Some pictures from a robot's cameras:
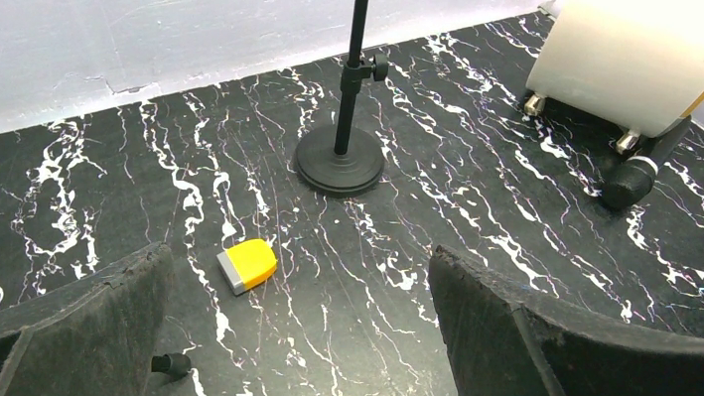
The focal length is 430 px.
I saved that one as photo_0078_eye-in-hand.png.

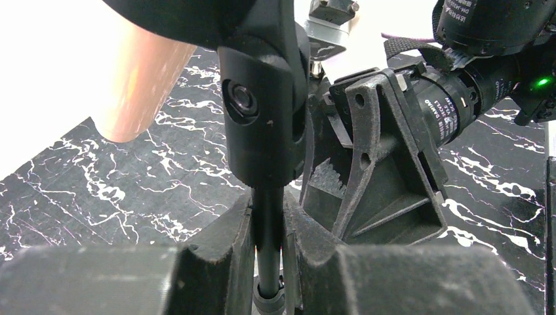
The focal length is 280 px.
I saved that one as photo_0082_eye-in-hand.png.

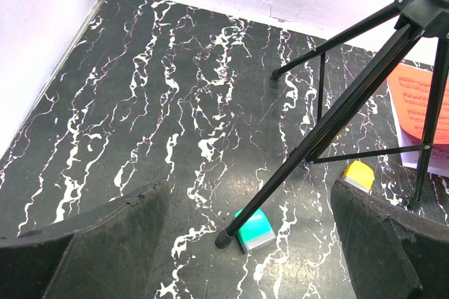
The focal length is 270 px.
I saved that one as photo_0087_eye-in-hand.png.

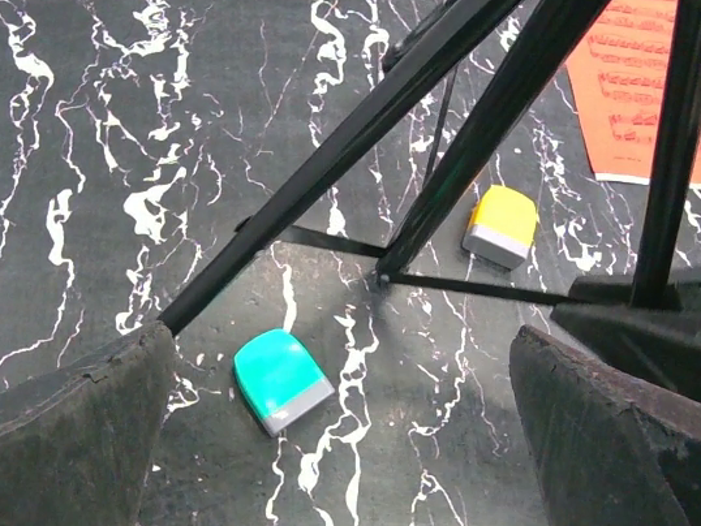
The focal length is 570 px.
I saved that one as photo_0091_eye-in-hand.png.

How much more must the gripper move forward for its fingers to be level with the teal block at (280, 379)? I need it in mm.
73 mm

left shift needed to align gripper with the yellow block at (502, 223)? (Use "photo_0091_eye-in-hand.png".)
No

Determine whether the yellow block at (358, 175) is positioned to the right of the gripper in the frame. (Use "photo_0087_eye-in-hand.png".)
Yes

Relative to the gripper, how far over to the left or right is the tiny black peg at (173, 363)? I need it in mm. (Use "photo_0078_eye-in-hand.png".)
112 mm left

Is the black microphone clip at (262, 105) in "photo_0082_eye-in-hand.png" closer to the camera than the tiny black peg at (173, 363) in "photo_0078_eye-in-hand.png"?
Yes

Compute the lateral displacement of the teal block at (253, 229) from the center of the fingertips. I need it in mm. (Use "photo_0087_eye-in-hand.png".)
2 mm right

